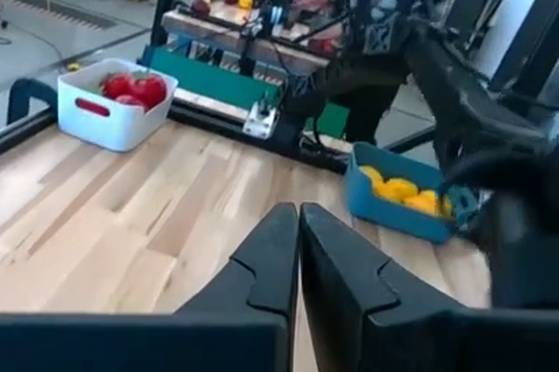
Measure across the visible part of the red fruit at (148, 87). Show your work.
True span ≈ 6.5 cm
Opposite edges: (133, 76), (164, 99)
Span in pixels = √((164 - 133)² + (99 - 76)²) = 39 px
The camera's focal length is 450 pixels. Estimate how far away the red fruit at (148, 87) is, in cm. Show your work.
Distance = focal length · true span / span in pixels = 450 · 6.5 / 39 = 75.0 cm
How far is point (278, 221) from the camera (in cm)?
9.2
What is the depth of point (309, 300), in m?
0.090
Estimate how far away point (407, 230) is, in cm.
70.3
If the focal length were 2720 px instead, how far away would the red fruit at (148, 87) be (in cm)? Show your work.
Distance = focal length · true span / span in pixels = 2720 · 6.5 / 39 = 453.3 cm
